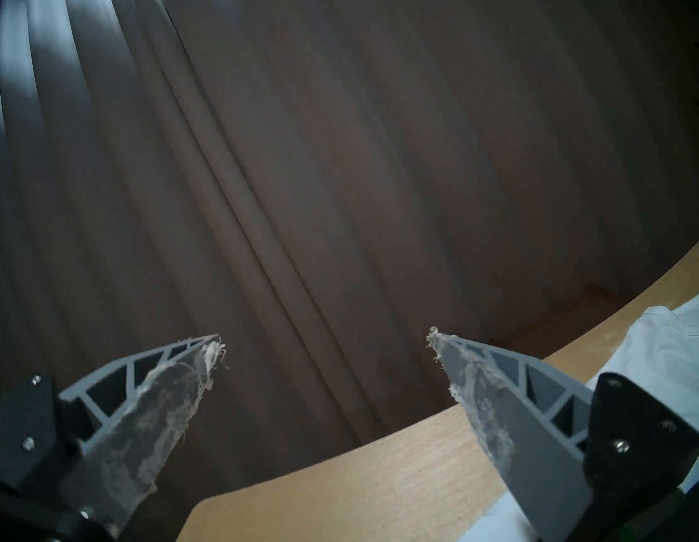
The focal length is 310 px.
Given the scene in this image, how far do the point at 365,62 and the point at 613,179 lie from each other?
0.838 m

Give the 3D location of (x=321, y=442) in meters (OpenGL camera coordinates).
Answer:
(-0.083, -0.540, -0.938)

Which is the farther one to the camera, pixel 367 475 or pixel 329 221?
pixel 329 221

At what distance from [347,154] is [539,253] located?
64.6 cm

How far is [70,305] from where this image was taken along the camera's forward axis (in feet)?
2.773

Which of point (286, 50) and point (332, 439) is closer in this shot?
point (286, 50)

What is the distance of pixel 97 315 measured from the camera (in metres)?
0.853

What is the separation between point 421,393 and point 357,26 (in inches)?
43.81

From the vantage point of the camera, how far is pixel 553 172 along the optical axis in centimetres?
85.1

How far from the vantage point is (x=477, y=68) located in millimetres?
802

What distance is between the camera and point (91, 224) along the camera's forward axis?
0.818 m

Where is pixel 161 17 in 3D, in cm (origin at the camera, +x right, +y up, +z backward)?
(-58.4, 79.5, -75.0)

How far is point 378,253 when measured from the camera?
2.888 feet

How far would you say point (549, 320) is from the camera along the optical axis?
0.933 metres

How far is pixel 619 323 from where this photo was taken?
11.00 inches

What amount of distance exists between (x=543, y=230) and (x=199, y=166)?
1027mm

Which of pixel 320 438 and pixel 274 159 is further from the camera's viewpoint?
pixel 320 438

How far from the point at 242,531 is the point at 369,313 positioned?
669 mm

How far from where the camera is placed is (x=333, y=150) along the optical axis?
0.837 meters

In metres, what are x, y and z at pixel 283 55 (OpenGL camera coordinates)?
(-0.185, 0.623, -0.798)

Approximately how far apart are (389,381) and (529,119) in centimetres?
87.8
